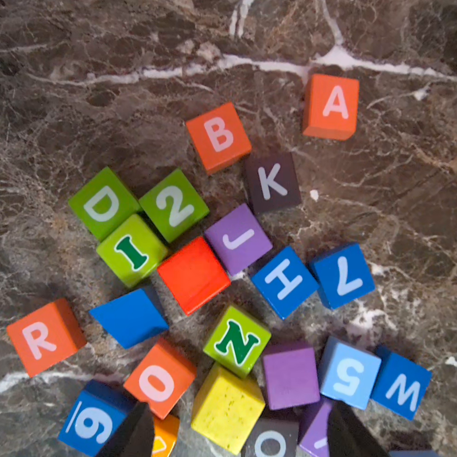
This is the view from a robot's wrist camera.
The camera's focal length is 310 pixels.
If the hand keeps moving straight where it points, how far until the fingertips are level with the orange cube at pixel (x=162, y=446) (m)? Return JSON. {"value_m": 0.042}
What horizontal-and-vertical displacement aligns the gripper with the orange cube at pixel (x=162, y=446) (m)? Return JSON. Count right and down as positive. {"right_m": -0.042, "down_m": 0.081}
